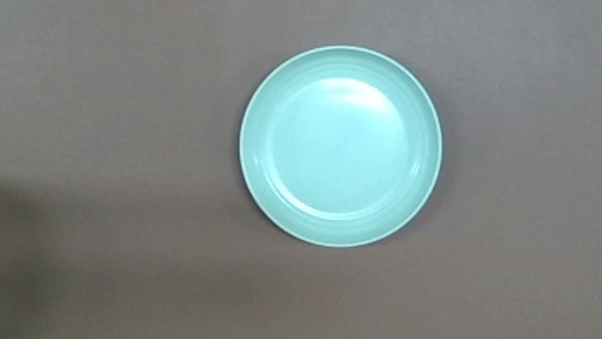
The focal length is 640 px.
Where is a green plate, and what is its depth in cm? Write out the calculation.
Pixel: (341, 146)
Edges: (238, 147), (442, 147)
Apparent span = 442 - 238 = 204 px
Real span ≈ 20.0 cm
Distance = focal length · real span / apparent span = 640 · 20.0 / 204 = 62.7 cm
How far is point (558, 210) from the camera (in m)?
0.657
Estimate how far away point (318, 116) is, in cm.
63.9
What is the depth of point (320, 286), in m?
0.659
